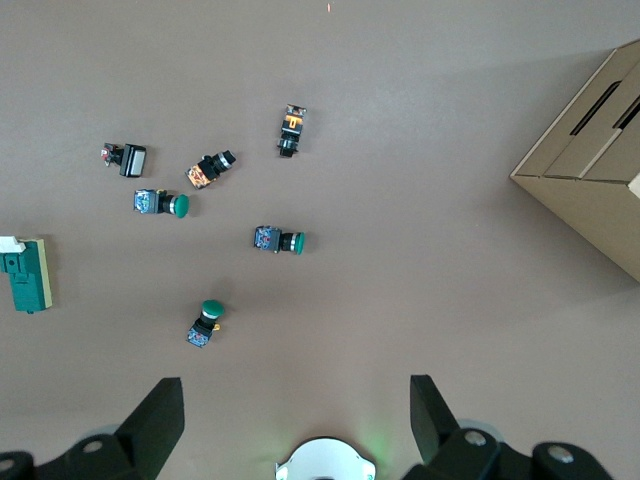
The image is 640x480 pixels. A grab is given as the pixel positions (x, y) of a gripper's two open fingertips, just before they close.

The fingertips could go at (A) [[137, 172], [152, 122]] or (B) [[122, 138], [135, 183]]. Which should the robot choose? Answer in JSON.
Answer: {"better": "B", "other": "finger_hits_object"}

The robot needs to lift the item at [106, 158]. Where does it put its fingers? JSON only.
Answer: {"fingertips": [[121, 182], [134, 133]]}

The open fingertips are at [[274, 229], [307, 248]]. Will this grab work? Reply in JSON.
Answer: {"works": false, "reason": "finger_hits_object"}

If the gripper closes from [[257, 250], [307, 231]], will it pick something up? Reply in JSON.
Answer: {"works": true}

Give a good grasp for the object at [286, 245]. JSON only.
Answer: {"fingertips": [[278, 254], [282, 221]]}

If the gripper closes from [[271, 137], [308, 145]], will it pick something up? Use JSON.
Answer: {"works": true}

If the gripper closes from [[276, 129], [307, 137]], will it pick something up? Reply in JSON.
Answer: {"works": true}

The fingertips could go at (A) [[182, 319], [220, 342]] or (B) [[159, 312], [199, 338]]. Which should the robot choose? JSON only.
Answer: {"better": "A", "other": "finger_hits_object"}

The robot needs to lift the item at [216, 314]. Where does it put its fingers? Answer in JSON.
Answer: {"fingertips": [[188, 311], [230, 333]]}

